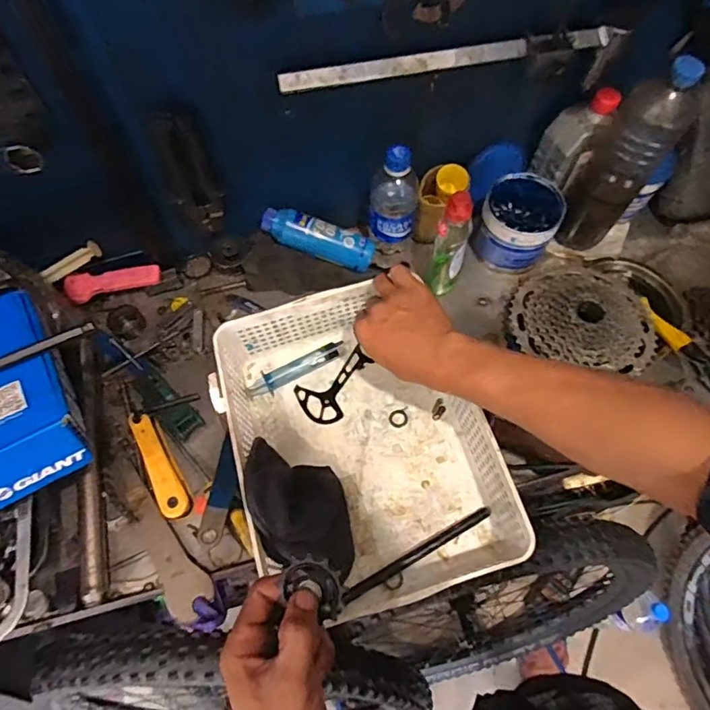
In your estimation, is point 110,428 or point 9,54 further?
point 110,428

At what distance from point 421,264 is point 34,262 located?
1.658 feet

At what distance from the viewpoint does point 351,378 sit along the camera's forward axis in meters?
0.629

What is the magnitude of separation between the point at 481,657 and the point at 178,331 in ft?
3.374

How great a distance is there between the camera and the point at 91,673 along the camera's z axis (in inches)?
26.67

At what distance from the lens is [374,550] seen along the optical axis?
0.539 m

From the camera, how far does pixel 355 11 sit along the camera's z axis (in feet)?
1.597

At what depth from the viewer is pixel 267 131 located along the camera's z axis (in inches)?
23.28

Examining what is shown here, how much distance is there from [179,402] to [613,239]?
65.2cm

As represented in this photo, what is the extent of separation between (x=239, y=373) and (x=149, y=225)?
0.744ft

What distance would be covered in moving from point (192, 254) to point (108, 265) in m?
0.110

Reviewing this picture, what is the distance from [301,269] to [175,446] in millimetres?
281

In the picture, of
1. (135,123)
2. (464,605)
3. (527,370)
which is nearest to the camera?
(527,370)

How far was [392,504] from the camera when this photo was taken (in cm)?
55.7

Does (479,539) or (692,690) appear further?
(692,690)

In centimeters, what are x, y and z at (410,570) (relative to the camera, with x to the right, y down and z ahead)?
(5.6, 21.8, 52.5)

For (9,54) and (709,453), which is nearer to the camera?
(709,453)

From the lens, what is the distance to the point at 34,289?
623 millimetres

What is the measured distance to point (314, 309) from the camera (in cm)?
58.8

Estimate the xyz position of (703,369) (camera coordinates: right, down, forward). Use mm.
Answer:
(439, 18, 651)

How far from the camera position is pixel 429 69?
54.8 centimetres

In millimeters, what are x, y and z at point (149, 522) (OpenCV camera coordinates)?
(-224, 183, 564)

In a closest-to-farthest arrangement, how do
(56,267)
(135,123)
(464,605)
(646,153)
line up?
(135,123) → (646,153) → (56,267) → (464,605)
